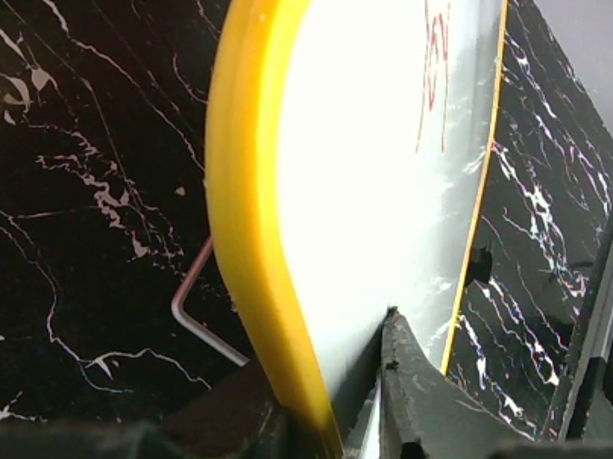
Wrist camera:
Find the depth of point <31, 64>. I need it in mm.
approximately 256mm
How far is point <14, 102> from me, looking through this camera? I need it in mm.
approximately 246mm
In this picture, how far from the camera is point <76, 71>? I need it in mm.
approximately 268mm
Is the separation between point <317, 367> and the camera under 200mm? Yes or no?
yes
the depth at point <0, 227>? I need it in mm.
approximately 227mm
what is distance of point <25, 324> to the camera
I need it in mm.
approximately 221mm
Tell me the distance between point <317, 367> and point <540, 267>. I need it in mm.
approximately 431mm
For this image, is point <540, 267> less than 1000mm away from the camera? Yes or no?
yes
